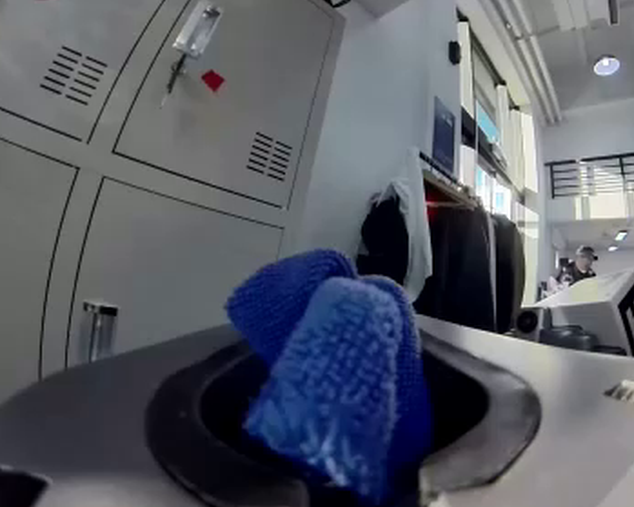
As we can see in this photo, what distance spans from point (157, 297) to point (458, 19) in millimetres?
4393

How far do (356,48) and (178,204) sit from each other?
1223mm

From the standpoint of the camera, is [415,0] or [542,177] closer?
[415,0]

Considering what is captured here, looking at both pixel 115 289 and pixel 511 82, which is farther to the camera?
pixel 511 82

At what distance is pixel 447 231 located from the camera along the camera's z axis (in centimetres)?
102.0

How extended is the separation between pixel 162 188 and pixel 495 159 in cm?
375.5

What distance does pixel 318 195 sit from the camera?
3.384 ft

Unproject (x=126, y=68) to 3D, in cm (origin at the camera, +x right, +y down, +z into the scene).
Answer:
(-24.6, -21.4, 25.3)

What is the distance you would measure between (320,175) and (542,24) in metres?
5.22

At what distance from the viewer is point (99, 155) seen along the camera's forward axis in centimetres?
26.1

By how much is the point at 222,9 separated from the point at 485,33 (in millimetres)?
4544

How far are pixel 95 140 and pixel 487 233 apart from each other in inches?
47.81

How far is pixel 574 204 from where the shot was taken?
4.28m

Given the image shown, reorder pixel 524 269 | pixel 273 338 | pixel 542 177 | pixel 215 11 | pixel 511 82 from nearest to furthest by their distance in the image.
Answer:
pixel 273 338 < pixel 215 11 < pixel 524 269 < pixel 511 82 < pixel 542 177

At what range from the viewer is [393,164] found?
1.27 m

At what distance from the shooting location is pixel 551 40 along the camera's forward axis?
286.1 cm

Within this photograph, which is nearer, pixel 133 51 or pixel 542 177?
pixel 133 51

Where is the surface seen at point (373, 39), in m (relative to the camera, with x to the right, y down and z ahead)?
(0.286, -1.098, 1.114)

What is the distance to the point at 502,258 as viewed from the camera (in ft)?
3.81

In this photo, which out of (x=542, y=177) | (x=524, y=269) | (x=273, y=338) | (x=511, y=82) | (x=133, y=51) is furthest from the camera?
(x=542, y=177)

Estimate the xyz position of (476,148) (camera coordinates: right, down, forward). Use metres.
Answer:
(1.743, -1.075, 2.525)

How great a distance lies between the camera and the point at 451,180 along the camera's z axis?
126.7 cm

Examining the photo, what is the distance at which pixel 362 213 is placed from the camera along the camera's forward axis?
118.1 centimetres
